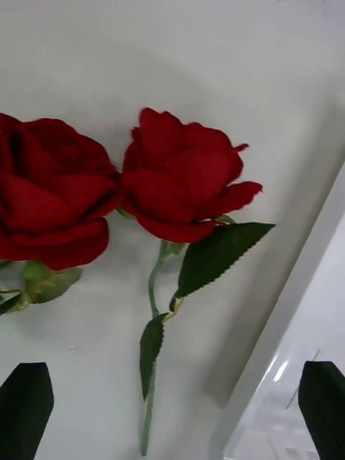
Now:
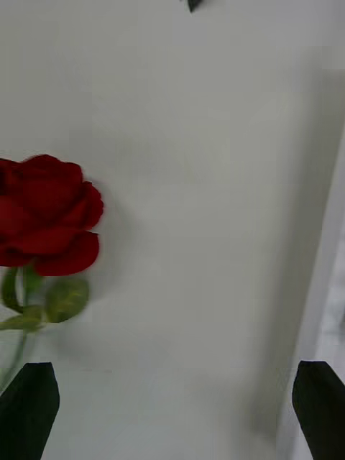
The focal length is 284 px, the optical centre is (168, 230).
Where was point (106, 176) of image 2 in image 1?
[113, 153]
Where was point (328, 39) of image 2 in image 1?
out of view
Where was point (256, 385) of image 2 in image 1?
[215, 360]
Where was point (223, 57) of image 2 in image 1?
[263, 61]
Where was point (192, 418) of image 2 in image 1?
[155, 387]
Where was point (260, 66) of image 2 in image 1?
[292, 83]
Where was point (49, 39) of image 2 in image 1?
out of view
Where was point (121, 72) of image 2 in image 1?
[154, 35]
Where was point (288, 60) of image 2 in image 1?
[315, 86]
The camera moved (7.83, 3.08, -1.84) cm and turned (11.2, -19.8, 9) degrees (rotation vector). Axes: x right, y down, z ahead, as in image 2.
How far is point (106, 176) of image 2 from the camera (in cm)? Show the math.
Same point in image 1: (113, 153)
Lens distortion: small
Without the rotation = (113, 153) rotated by (-11.2, 19.8, -9) degrees = (206, 213)
Parallax in x = 206 - 106 = 100 px
Pixels from centre = 206 - 168 = 38 px
Depth = (focal length · move right - pixels from centre · move ahead) / parallax = (284 · 7.83 - 38 · (-1.84)) / 100 = (2223.72 - (-69.92)) / 100 = 2293.64 / 100 = 22.9 cm
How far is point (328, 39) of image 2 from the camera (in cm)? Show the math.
Same point in image 1: out of view, so can't triangulate
Depth ≈ 19.7 cm
